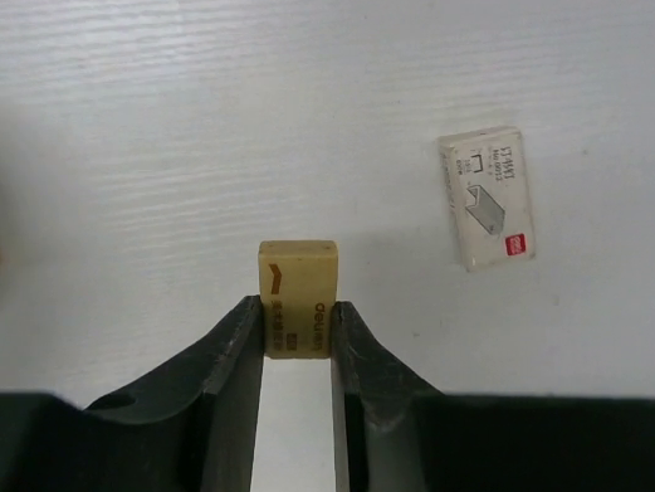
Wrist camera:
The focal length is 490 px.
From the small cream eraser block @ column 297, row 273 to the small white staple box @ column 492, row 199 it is 105 mm.
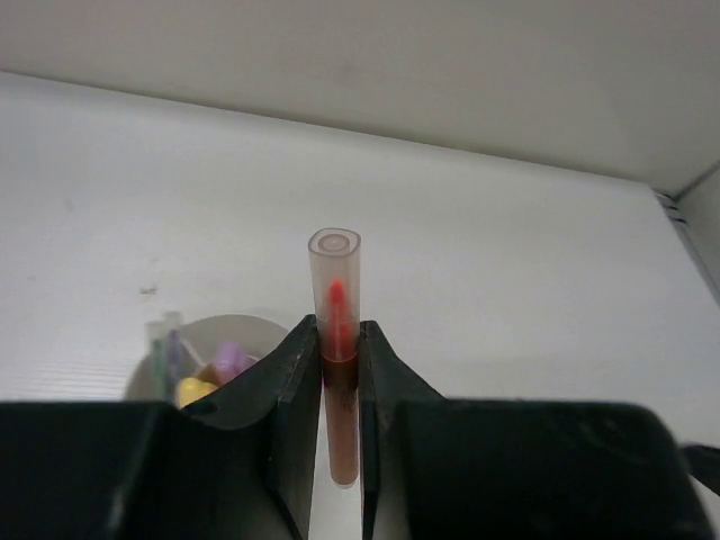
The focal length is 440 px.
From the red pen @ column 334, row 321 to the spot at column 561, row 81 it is 630 mm.
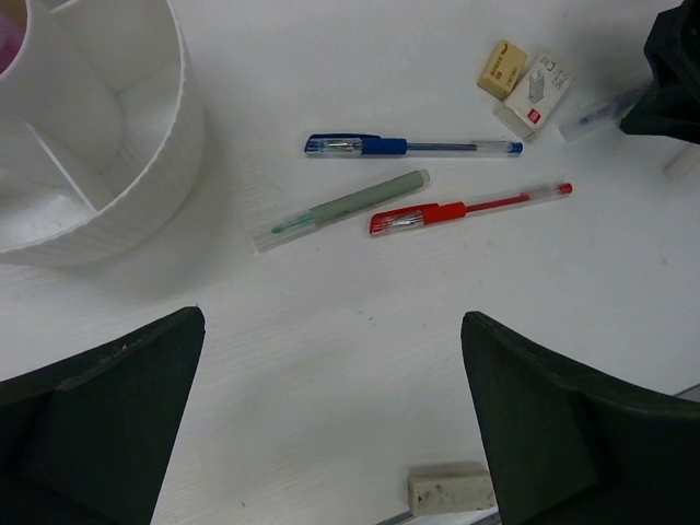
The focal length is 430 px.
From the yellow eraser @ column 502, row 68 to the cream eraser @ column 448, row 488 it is 273 mm.
